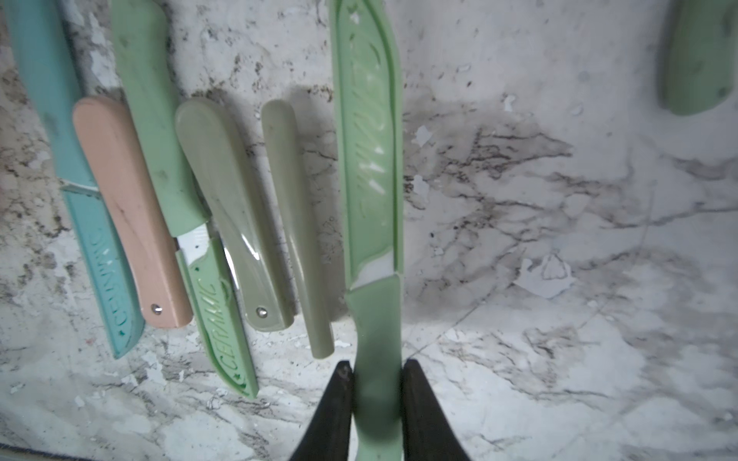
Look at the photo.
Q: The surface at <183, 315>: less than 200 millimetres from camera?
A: Yes.
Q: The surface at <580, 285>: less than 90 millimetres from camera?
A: No.
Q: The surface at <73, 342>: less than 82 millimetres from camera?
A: No.
